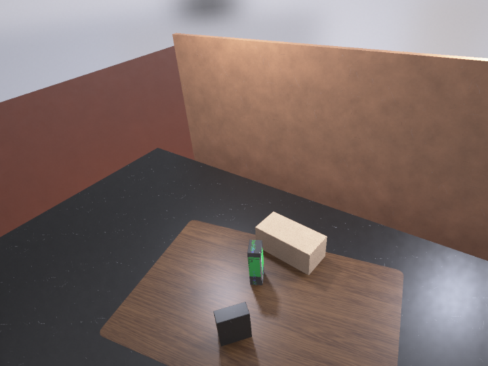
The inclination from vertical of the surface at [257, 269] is 0°.
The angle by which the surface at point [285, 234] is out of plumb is 90°.
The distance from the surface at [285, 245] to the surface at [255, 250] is 96 mm.
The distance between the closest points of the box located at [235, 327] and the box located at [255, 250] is 98 mm.
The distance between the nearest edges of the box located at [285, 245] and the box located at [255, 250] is 52 mm.
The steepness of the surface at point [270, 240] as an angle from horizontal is 90°.
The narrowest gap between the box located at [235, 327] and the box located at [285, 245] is 178 mm.
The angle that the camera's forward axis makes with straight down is 56°.
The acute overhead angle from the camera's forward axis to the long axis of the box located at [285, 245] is 46°.
